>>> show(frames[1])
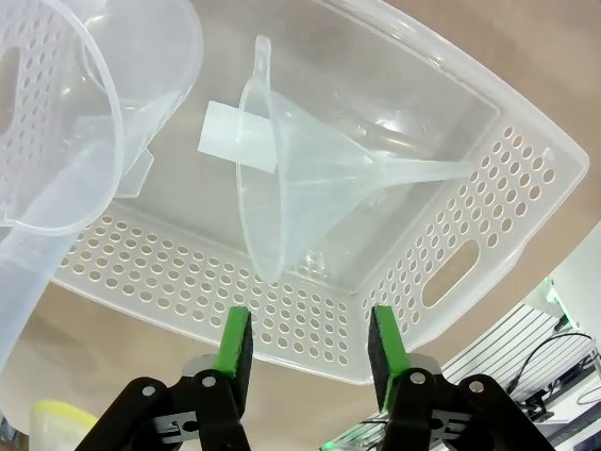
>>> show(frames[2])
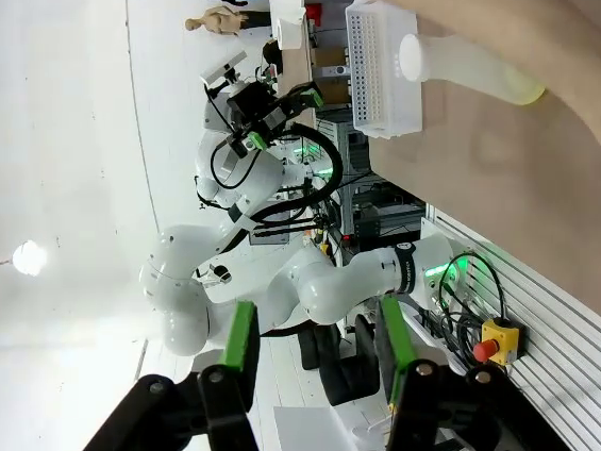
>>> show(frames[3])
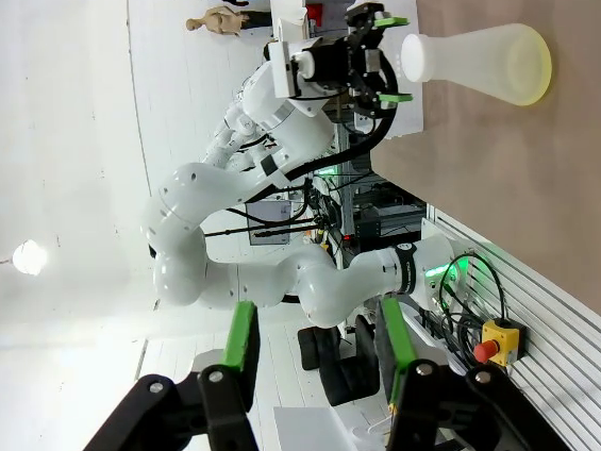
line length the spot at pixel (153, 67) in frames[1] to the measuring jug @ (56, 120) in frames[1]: 8.2 cm
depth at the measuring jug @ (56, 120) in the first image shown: 21.7 cm
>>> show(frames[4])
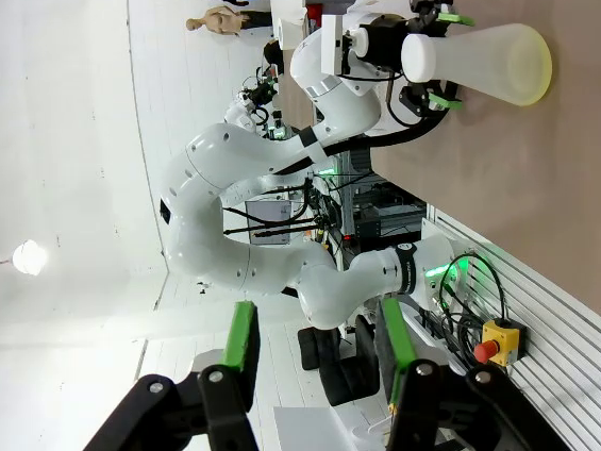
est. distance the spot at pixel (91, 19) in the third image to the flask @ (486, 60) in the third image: 455.6 cm
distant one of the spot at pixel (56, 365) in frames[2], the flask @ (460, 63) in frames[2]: the spot at pixel (56, 365) in frames[2]
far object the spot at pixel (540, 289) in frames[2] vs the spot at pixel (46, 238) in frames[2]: the spot at pixel (46, 238) in frames[2]
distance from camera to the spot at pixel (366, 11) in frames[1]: 17.7 cm
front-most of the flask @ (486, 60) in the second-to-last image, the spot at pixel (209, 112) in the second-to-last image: the flask @ (486, 60) in the second-to-last image
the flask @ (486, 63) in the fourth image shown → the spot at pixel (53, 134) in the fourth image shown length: 462.9 cm
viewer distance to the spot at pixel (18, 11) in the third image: 316.4 cm
